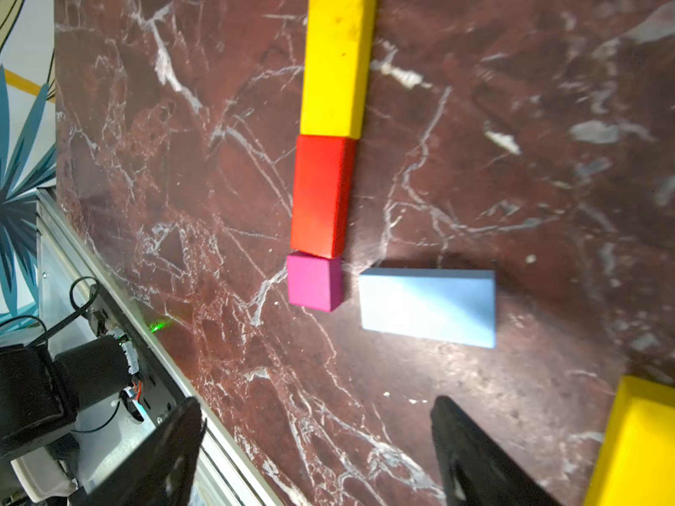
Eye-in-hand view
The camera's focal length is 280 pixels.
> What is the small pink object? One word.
Block
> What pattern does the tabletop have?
White marble-like veins
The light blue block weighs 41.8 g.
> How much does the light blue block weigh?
41.8 g
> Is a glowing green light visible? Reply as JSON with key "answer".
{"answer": "yes"}
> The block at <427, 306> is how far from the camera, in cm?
13.6 centimeters
